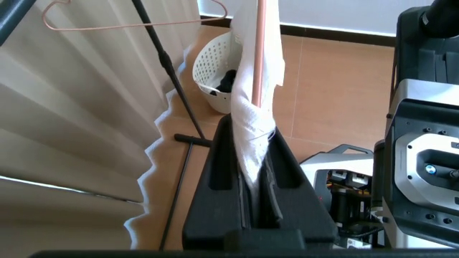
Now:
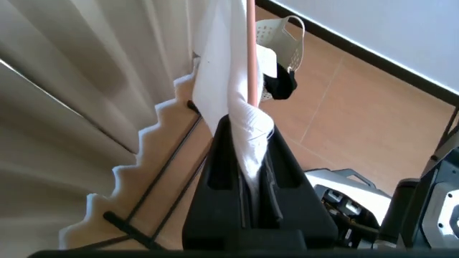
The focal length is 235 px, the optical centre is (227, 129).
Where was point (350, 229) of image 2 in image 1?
[362, 202]
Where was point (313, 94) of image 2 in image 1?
[287, 86]
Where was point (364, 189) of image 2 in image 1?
[363, 158]
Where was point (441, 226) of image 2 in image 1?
[410, 177]
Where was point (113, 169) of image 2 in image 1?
[125, 224]
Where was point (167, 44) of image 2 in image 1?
[134, 92]
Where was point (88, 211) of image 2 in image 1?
out of view
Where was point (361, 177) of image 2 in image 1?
[356, 148]
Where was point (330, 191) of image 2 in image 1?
[333, 172]
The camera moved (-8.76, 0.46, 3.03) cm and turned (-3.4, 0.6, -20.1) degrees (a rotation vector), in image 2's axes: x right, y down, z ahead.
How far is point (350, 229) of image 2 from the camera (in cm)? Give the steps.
Match in image 1: (362, 202)
Lens distortion: small
With the camera's turn undone = (362, 202) rotated by (3.4, -0.6, 20.1) degrees = (326, 227)
Parallax in x = 326 − 350 = -24 px
Pixels from centre = 326 − 227 = 99 px
Depth = (focal length × move right − pixels from centre × move ahead) ÷ parallax = (235 × (-8.76) − 99 × 3.03) ÷ (-24) = (-2058.6 − 299.97) ÷ (-24) = -2358.57 ÷ (-24) = 98.3 cm
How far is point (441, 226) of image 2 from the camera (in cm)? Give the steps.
Match in image 1: (410, 177)
Lens distortion: small
With the camera's turn undone = (410, 177) rotated by (3.4, -0.6, 20.1) degrees = (378, 220)
Parallax in x = 378 − 441 = -63 px
Pixels from centre = 378 − 227 = 151 px
Depth = (focal length × move right − pixels from centre × move ahead) ÷ parallax = (235 × (-8.76) − 151 × 3.03) ÷ (-63) = (-2058.6 − 457.53) ÷ (-63) = -2516.13 ÷ (-63) = 39.9 cm
